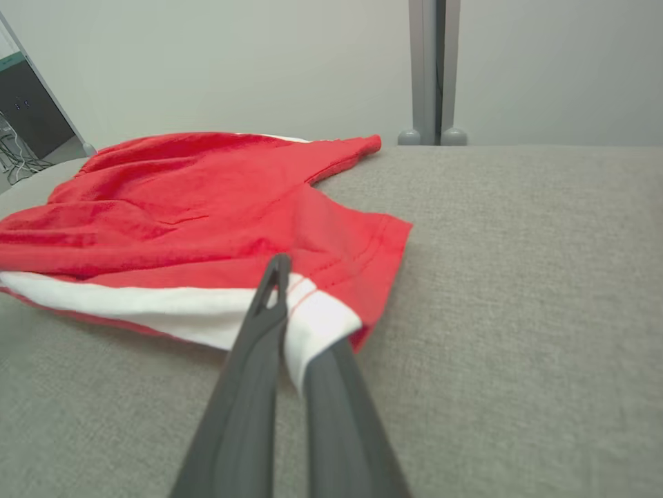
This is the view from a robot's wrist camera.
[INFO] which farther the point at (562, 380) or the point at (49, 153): The point at (49, 153)
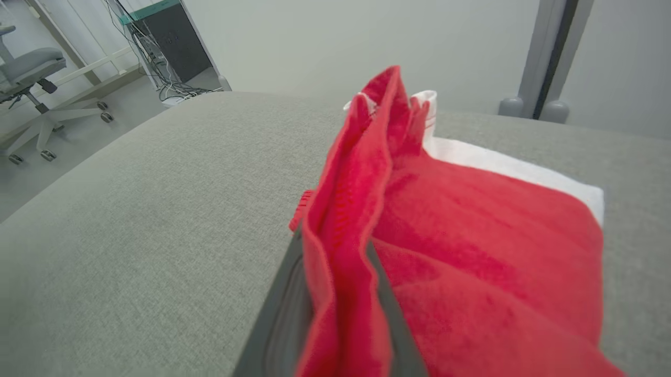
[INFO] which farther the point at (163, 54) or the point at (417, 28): The point at (163, 54)
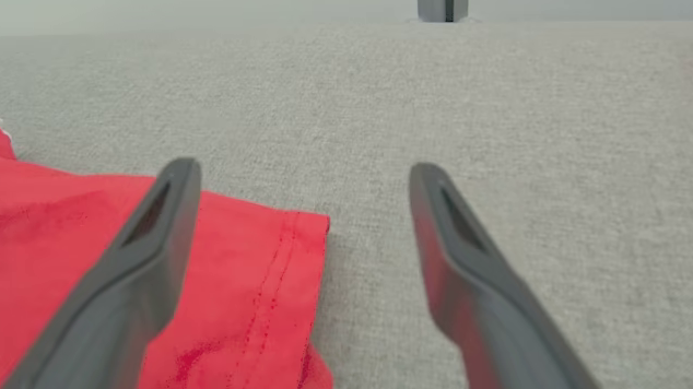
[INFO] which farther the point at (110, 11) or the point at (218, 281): The point at (110, 11)
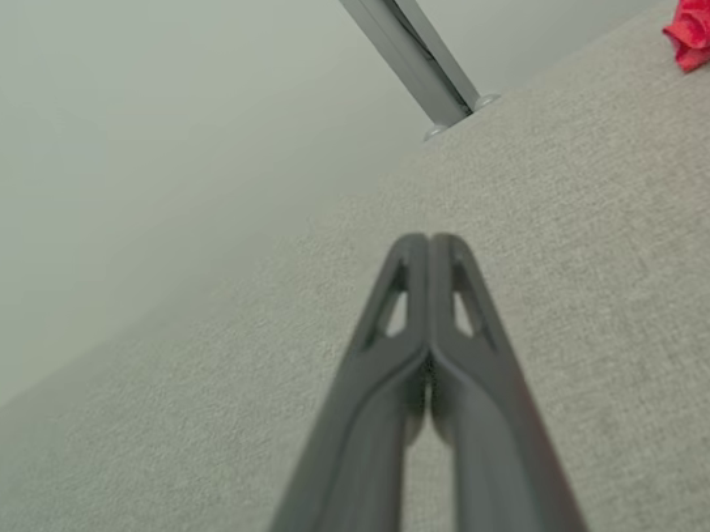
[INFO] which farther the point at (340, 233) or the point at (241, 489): The point at (340, 233)
